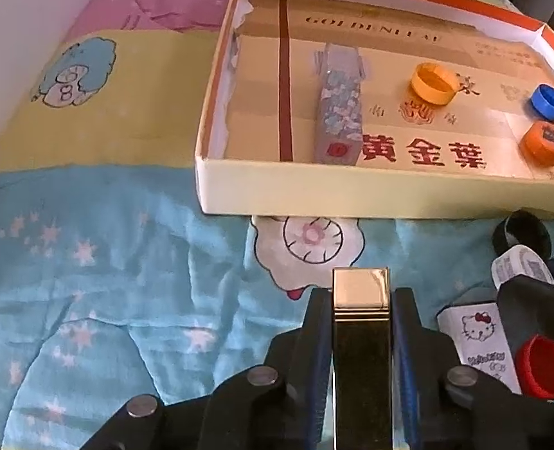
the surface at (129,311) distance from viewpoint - 13.7 centimetres
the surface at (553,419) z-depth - 5.8 centimetres
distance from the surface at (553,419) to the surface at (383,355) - 5.4 centimetres
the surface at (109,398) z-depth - 11.8 centimetres
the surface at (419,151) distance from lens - 19.6 centimetres
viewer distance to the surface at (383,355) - 10.7 centimetres
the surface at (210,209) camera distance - 16.0 centimetres
